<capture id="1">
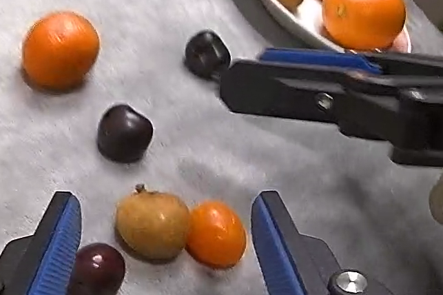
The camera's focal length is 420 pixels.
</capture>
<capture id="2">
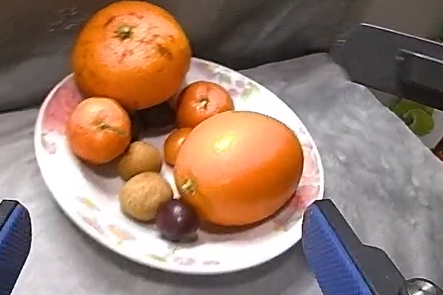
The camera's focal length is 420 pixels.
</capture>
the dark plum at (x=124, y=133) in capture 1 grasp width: 24 mm.
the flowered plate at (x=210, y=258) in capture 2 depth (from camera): 199 mm.
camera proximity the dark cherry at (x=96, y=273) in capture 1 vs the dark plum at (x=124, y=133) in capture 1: The dark cherry.
